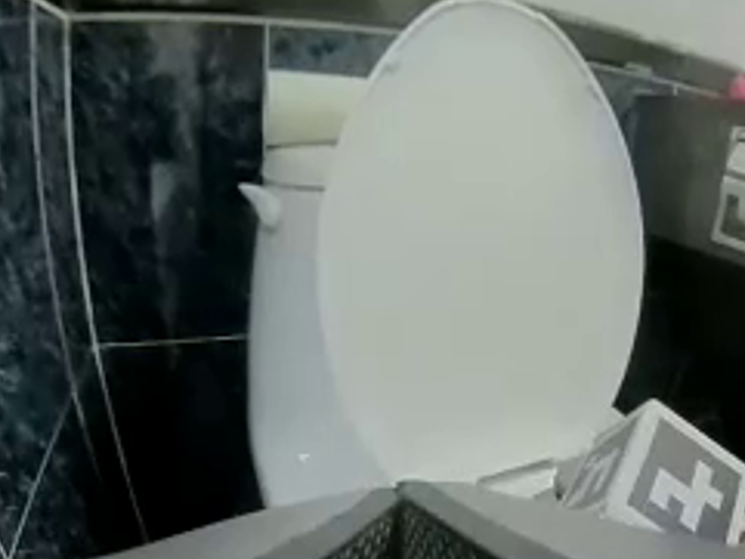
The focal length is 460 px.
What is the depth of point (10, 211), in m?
0.319
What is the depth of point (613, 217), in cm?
45.7
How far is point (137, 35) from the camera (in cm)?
45.9
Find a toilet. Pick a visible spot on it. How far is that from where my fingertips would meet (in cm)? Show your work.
Where the fingertips would meet: pixel (427, 469), depth ≈ 11.0 cm
Toilet: pixel (446, 285), depth ≈ 40.1 cm
Ahead = object depth - fingertip depth = 40.1 - 11.0 = 29.1 cm
Right of the fingertips ≈ 3.7 cm
Down from the fingertips ≈ -2.6 cm
Straight-line distance = sqrt(ahead^2 + right^2 + down^2) = sqrt(29.1^2 + 3.7^2 + (-2.6)^2) = 29.4 cm
